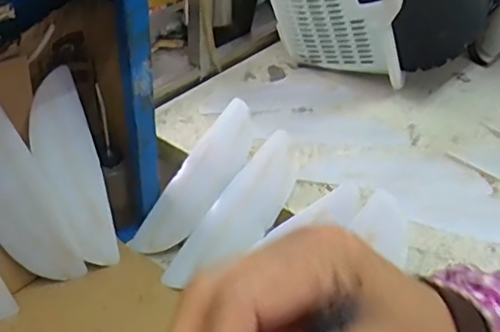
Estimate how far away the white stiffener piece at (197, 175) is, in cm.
68.2
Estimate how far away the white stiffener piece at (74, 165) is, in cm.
61.9
